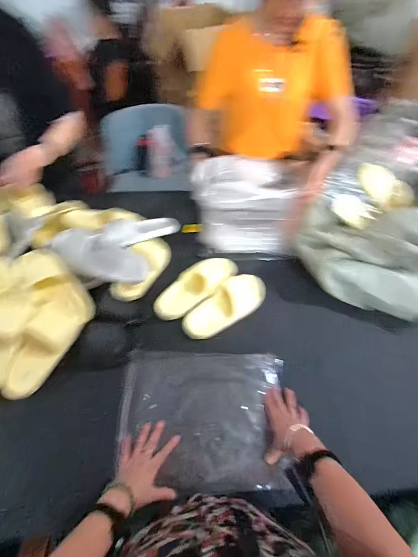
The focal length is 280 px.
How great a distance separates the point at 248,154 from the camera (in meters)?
0.985

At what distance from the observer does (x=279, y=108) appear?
0.904m

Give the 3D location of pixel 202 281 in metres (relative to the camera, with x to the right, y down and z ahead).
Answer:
(-0.019, 0.009, 0.829)

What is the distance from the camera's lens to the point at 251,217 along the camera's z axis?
35.78 inches

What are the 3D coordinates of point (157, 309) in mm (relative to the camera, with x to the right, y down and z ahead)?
(-145, 87, 794)

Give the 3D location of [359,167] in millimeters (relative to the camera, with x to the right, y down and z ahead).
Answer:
(478, -351, 900)

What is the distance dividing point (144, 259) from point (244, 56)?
0.681 metres

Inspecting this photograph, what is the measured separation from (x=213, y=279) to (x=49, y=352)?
46.2 centimetres

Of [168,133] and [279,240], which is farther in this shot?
[168,133]

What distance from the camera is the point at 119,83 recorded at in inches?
80.44

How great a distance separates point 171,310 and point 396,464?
2.373 feet

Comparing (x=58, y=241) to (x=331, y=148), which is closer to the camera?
(x=58, y=241)

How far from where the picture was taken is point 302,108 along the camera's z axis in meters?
0.894

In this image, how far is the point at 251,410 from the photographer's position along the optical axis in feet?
2.254

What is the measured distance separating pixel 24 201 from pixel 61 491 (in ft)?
2.579

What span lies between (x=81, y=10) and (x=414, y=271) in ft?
8.017

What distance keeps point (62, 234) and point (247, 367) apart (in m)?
0.606

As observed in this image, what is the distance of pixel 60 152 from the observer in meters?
0.908

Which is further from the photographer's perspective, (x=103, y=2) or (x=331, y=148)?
(x=103, y=2)

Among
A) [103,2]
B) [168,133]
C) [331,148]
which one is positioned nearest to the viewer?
[331,148]

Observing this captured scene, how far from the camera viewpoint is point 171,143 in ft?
5.187

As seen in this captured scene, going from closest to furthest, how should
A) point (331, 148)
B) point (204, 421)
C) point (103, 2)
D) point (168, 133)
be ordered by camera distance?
point (204, 421), point (331, 148), point (168, 133), point (103, 2)

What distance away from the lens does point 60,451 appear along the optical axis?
63.3 cm
